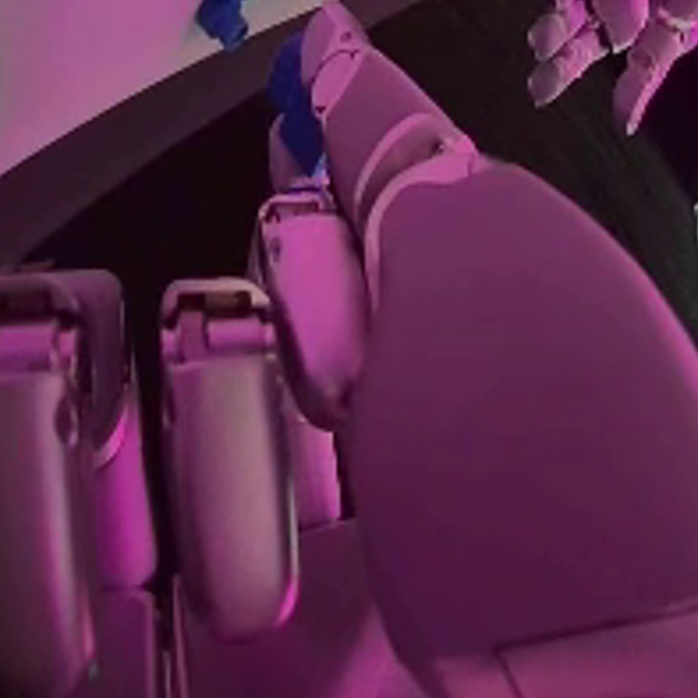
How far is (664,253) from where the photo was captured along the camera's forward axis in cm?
166.8

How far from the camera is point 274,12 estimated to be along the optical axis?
27.3 centimetres

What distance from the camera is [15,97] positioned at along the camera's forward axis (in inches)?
5.64

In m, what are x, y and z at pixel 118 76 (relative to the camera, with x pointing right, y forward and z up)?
(-0.110, 0.194, 0.096)

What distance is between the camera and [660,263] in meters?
1.591

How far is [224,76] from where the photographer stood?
1.002ft

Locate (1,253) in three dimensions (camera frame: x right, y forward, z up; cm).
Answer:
(-19.0, 22.4, 3.2)

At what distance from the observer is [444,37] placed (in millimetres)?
1045

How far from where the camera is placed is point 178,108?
11.31 inches

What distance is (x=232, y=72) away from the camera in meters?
0.311

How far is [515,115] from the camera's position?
1.171m

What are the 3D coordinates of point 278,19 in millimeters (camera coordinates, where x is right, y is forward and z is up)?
(-52, 285, 172)
